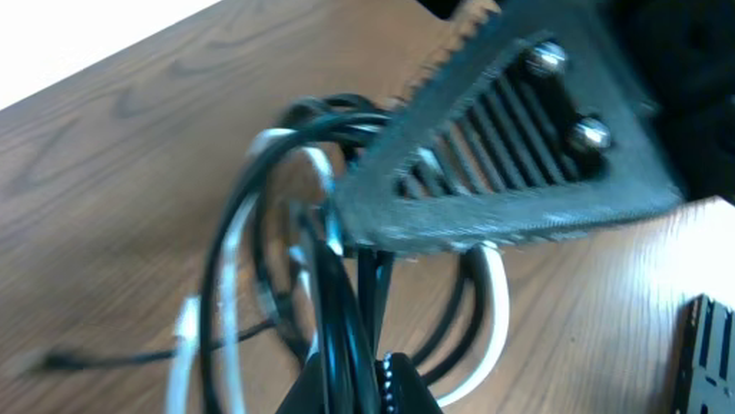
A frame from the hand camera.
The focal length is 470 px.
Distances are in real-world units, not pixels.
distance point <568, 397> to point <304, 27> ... 0.592m
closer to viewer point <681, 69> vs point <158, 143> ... point <681, 69>
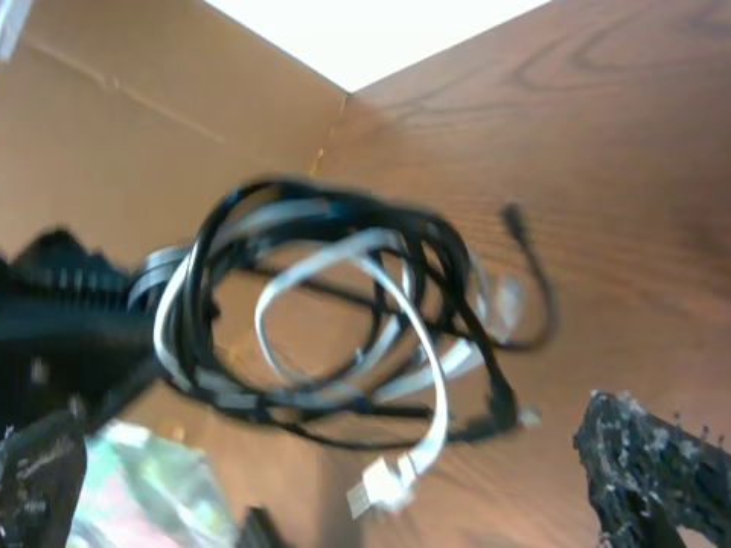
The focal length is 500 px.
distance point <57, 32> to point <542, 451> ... 0.930m
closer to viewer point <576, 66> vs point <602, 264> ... point <602, 264>
